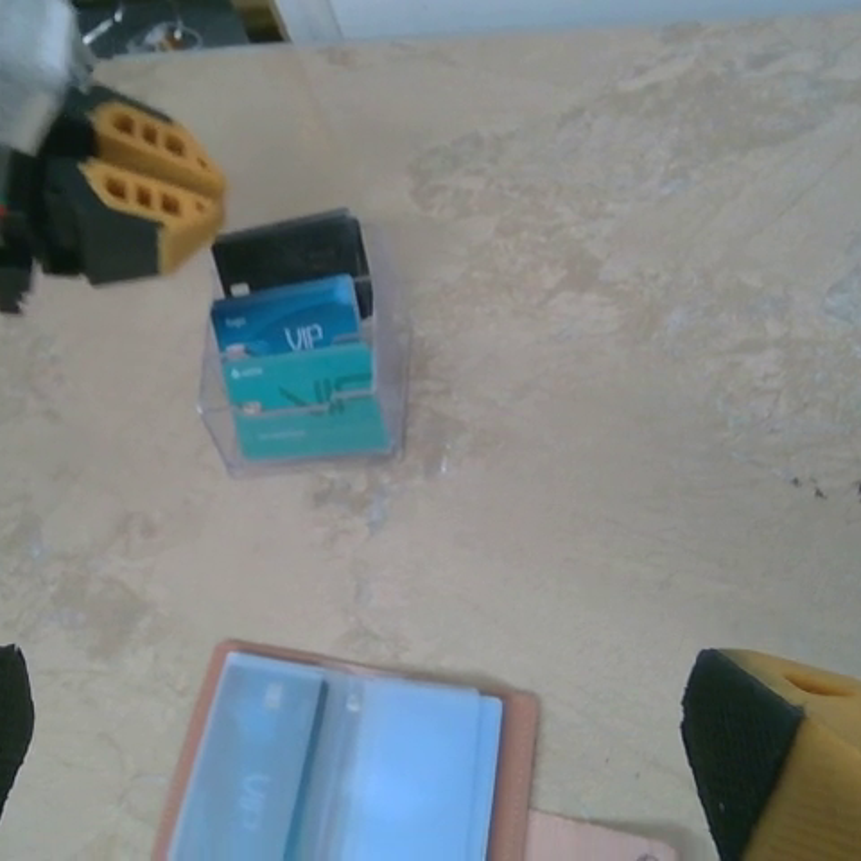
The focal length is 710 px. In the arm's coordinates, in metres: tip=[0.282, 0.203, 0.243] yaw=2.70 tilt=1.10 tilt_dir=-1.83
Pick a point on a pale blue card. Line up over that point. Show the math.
Pale blue card: pixel (248, 781)
Going straight down, the gripper lands at: (550, 829)
Offset right in the picture: about -0.127 m
Offset up in the picture: about 0.021 m
Picture right, in the arm's axes = (cos(yaw), sin(yaw)) = (cos(2.70), sin(2.70)) = (-0.904, 0.427)
Picture up, in the arm's axes = (-sin(yaw), cos(yaw)) = (-0.427, -0.904)
Move = offset right * picture right + offset up * picture up = -0.127 * (-0.904, 0.427) + 0.021 * (-0.427, -0.904) = (0.106, -0.073) m
New position = tip + move = (0.282, 0.203) + (0.106, -0.073) = (0.388, 0.130) m
Length of the move = sqrt(0.106^2 + (-0.073)^2) = 0.129 m
Lined up to begin with (within 0.02 m)? 0.129 >= 0.02, so no
